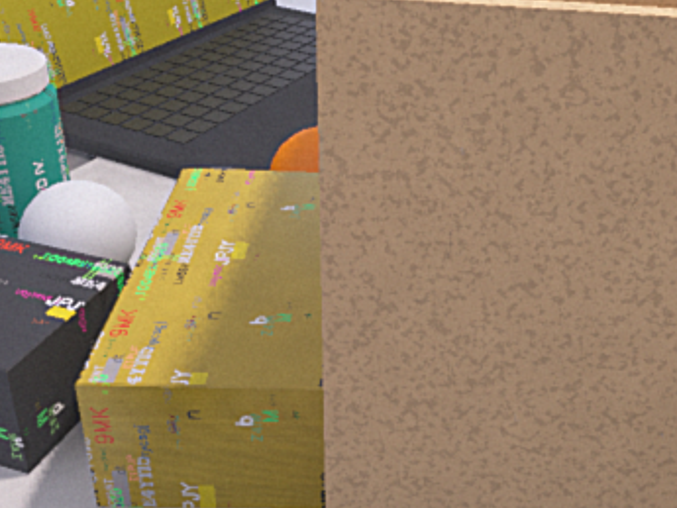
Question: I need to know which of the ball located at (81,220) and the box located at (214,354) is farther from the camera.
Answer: The ball

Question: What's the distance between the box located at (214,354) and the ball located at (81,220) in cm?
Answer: Roughly 14.9 centimetres

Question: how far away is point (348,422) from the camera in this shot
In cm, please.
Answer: Roughly 29.3 centimetres

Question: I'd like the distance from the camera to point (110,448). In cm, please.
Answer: Roughly 36.5 centimetres

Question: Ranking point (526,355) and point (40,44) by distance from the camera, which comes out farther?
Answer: Point (40,44)

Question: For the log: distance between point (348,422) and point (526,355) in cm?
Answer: Roughly 6.1 centimetres

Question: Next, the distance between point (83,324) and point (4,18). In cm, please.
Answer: Roughly 32.8 centimetres

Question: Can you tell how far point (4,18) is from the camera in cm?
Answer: Roughly 65.1 centimetres

